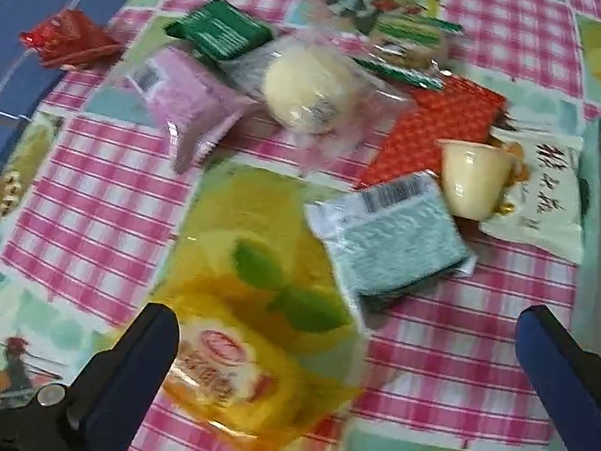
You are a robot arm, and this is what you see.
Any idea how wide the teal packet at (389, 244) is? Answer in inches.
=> A gripper closing on the teal packet at (389, 244) needs an opening of about 2.5 inches.
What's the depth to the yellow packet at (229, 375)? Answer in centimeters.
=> The depth of the yellow packet at (229, 375) is 15.1 centimeters.
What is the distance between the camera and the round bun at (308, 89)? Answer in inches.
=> From the lens, the round bun at (308, 89) is about 8.8 inches away.
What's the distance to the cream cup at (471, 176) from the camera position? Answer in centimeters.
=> Measured from the camera, the cream cup at (471, 176) is 20.9 centimeters away.
